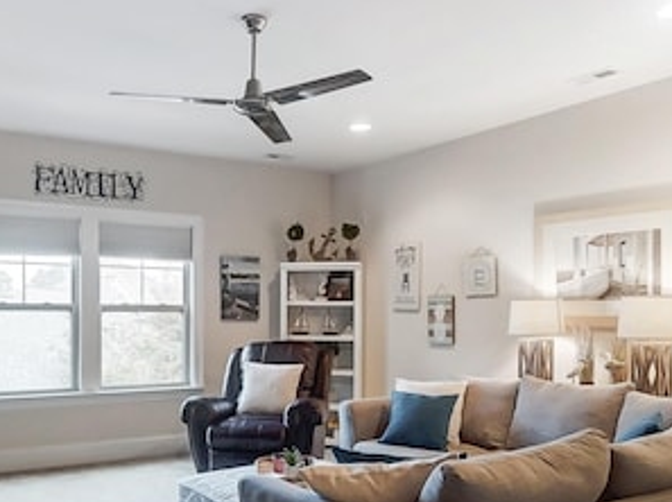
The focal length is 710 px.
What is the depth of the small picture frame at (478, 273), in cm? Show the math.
Edges: (480, 247), (480, 298)
Physical size ≈ 40.0 cm
Apparent size = 298 − 247 = 51 px
Depth = focal length × physical size ÷ apparent size = 710 × 40.0 ÷ 51 = 556.9 cm
